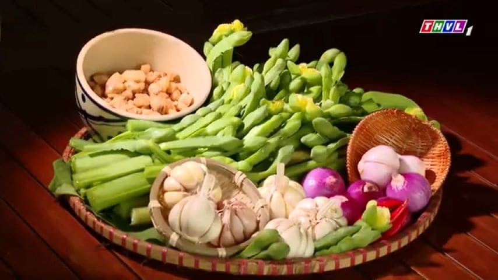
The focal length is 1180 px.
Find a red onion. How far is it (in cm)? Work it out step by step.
Location: (410, 190)
Opposite edges: (390, 181), (430, 199)
Size in the image = √((430 − 390)² + (199 − 181)²) = 44 px
Real size ≈ 4.2 cm
Depth = focal length × real size ÷ size in the image = 1180 × 4.2 ÷ 44 = 112.6 cm
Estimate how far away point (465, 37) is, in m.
1.540
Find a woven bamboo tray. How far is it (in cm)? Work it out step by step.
Location: (252, 265)
Opposite edges: (77, 215), (418, 235)
Size in the image = √((418 − 77)² + (235 − 215)²) = 342 px
Real size ≈ 31.6 cm
Depth = focal length × real size ÷ size in the image = 1180 × 31.6 ÷ 342 = 109.0 cm
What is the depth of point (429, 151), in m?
1.223
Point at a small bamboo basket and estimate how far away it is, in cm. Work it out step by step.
Location: (229, 190)
Opposite edges: (151, 218), (260, 196)
Size in the image = √((260 − 151)² + (218 − 196)²) = 111 px
Real size ≈ 10.5 cm
Depth = focal length × real size ÷ size in the image = 1180 × 10.5 ÷ 111 = 111.6 cm
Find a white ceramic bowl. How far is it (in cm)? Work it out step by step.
Location: (132, 58)
Opposite edges: (75, 91), (200, 55)
Size in the image = √((200 − 75)² + (91 − 55)²) = 130 px
Real size ≈ 13.8 cm
Depth = focal length × real size ÷ size in the image = 1180 × 13.8 ÷ 130 = 125.3 cm
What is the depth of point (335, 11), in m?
1.485
